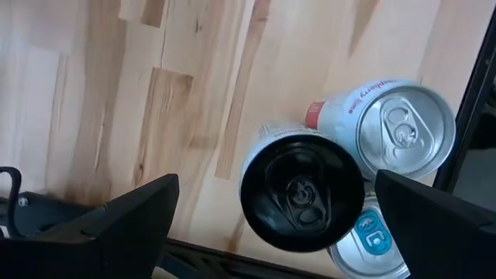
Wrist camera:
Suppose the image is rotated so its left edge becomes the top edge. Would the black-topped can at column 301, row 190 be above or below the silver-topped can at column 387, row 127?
Above
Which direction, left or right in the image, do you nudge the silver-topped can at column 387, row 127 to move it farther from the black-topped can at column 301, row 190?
Right
